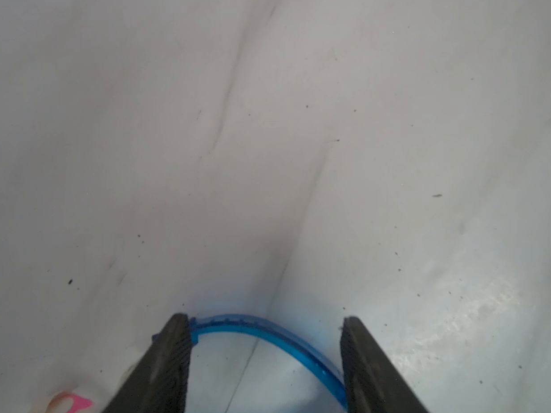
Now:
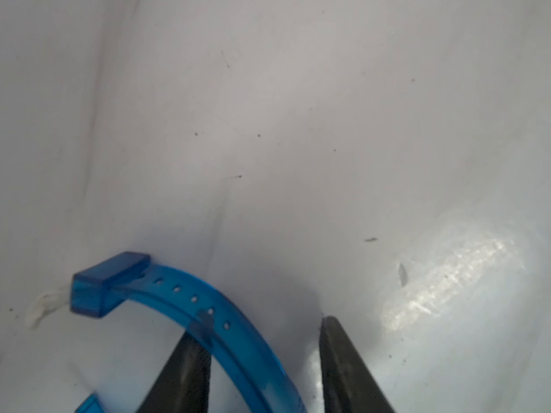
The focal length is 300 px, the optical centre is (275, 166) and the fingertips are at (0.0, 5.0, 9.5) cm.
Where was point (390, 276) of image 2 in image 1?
[451, 225]
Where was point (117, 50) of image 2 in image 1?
[253, 42]
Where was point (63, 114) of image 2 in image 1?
[206, 85]
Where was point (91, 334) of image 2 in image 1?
[198, 260]
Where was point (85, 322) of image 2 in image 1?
[196, 250]
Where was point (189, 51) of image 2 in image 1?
[307, 47]
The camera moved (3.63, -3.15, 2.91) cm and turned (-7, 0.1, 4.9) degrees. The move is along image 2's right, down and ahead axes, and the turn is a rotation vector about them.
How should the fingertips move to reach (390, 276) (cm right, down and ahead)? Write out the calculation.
In image 1: (451, 225)
Lens distortion: small
Corrected for the turn = (451, 225) rotated by (7, -0.1, -4.9) degrees = (451, 173)
Parallax in y = 173 - 276 = -103 px
Pixels from centre = 173 - 166 = 7 px
Depth = (focal length * move down - pixels from centre * move ahead) / parallax = (300 * (-3.15) - 7 * 2.91) / (-103) = (-945 - 20.37) / (-103) = -965.37 / (-103) = 9.4 cm
Right of the camera ~ 3.6 cm
Down from the camera ~ 3.2 cm
Offset = (right, down, depth) - fingertips = (3.6, 3.2, 9.4) - (0.0, 5.0, 9.5) = (3.6, -1.8, -0.1) cm
If I closed now, would that point be between the fingertips? maybe
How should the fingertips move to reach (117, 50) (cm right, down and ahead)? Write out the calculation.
In image 1: (253, 42)
Lens distortion: small
Corrected for the turn = (253, 42) rotated by (7, -0.1, -4.9) degrees = (238, -1)
Parallax in x = 238 - 117 = 121 px
Pixels from centre = 238 - 275 = -37 px
Depth = (focal length * move right - pixels from centre * move ahead) / parallax = (300 * 3.63 - (-37) * 2.91) / 121 = (1089 - (-107.67)) / 121 = 1196.67 / 121 = 9.9 cm
Right of the camera ~ -5.2 cm
Down from the camera ~ -3.6 cm
Offset = (right, down, depth) - fingertips = (-5.2, -3.6, 9.9) - (0.0, 5.0, 9.5) = (-5.2, -8.6, 0.4) cm
If I closed now, would that point be between the fingertips? no
